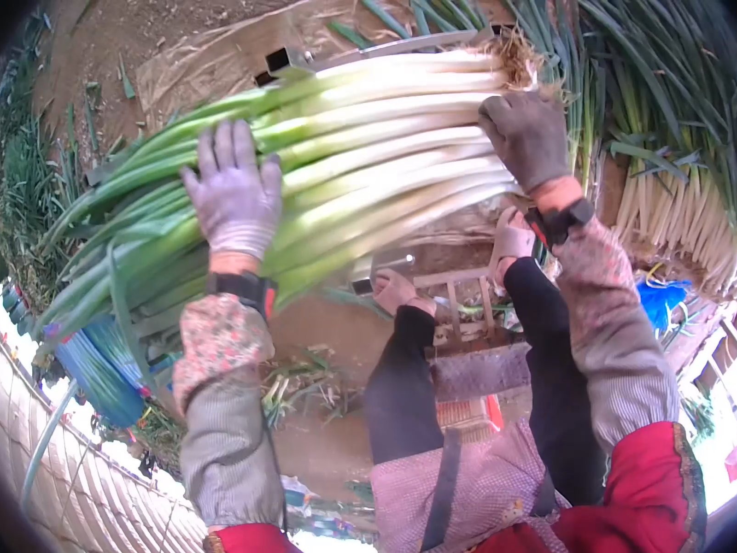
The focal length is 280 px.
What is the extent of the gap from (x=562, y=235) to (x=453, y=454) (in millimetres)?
406

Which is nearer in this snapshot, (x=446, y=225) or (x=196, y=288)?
(x=196, y=288)

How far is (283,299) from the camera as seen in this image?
0.385 meters

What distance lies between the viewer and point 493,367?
0.671m

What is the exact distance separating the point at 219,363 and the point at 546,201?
0.357m

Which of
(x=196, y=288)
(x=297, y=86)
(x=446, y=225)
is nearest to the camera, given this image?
(x=297, y=86)

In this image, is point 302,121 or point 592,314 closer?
point 592,314

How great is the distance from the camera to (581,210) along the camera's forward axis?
220 mm

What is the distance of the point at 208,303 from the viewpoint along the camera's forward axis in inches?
9.61

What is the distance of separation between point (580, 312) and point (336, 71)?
0.395 metres

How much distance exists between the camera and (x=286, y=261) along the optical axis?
35.3 cm

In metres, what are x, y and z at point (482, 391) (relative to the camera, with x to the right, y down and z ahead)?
(0.326, 0.336, 0.723)

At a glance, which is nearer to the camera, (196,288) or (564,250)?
(564,250)

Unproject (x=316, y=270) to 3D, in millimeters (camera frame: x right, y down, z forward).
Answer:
(-70, -8, 373)

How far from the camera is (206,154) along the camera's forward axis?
26.4cm

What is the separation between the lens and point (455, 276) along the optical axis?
78.0 centimetres

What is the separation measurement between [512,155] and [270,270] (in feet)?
1.059

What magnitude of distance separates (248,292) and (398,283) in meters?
0.604

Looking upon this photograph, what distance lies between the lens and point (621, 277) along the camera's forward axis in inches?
7.80

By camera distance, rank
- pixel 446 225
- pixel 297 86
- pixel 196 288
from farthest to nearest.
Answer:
1. pixel 446 225
2. pixel 196 288
3. pixel 297 86

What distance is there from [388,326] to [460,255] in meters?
0.352

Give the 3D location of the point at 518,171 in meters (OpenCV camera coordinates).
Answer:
(0.164, -0.114, 0.263)

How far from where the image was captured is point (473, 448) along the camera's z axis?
0.443m
